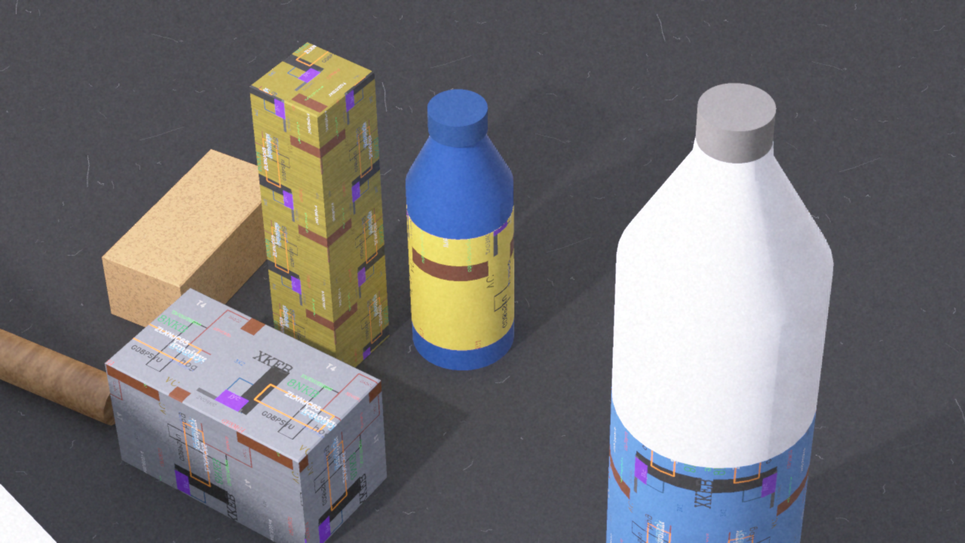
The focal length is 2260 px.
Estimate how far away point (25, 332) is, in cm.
123.1
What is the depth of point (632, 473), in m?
0.969
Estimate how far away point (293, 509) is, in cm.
108.8
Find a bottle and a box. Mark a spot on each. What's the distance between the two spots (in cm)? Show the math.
Bottle: pixel (718, 342), depth ≈ 89.2 cm
Box: pixel (190, 241), depth ≈ 121.9 cm
Offset in the image plane ≈ 25.5 cm
Depth offset = 121.9 - 89.2 = 32.7 cm
Straight-line distance = √(offset in the image plane² + depth offset²) = √(25.5² + 32.7²) = 41.5 cm
